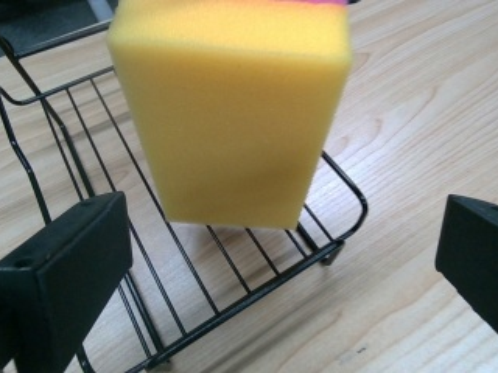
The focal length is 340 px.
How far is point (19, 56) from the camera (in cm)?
21.4
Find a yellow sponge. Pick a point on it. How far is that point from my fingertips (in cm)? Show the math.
Where the fingertips would meet: pixel (278, 209), depth ≈ 11.4 cm
Yellow sponge: pixel (229, 108), depth ≈ 10.7 cm
Ahead = object depth − fingertip depth = 10.7 − 11.4 = -0.7 cm
Right of the fingertips ≈ -1.6 cm
Down from the fingertips ≈ -3.2 cm
Total distance = √(ahead² + right² + down²) = √((-0.7)² + (-1.6)² + (-3.2)²) = 3.6 cm
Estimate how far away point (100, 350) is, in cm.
18.3
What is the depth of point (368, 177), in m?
0.237
